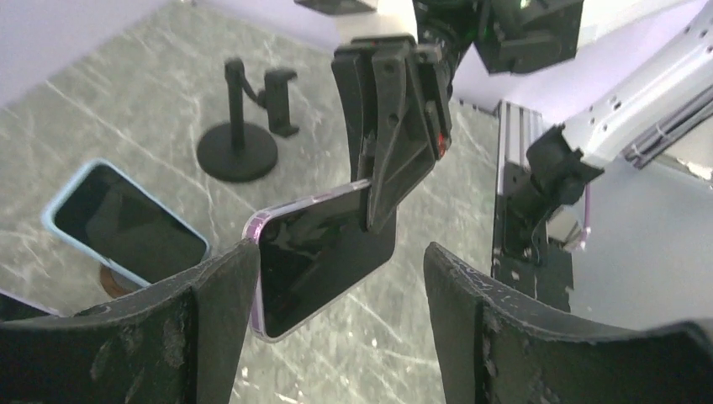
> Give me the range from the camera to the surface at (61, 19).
52.9 cm.
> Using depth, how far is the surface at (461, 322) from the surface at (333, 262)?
I'd say 14.4 cm.
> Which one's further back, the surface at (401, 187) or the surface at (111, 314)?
My answer is the surface at (401, 187).
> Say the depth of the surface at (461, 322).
I'd estimate 9.6 cm.
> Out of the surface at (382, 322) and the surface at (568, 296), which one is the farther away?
The surface at (568, 296) is further.
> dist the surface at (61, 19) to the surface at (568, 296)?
Roughly 83.5 cm.
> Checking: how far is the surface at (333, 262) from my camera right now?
I'd say 23.4 cm.
